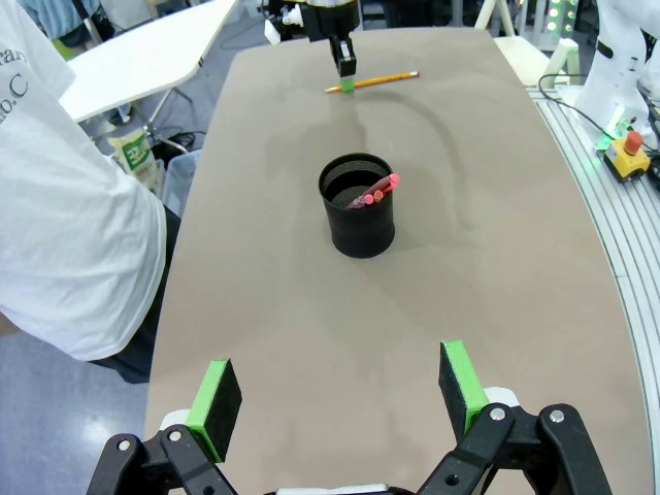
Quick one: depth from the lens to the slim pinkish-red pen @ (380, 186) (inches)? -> Looks like 14.8 in.
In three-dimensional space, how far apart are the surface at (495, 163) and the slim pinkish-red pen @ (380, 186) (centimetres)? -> roughly 24.3 cm
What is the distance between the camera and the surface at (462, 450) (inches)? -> Estimated at 3.1 in.
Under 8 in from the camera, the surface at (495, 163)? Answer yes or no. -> No
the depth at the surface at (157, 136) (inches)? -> Around 83.5 in.
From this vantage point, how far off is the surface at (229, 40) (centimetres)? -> The surface at (229, 40) sits about 293.6 cm away.
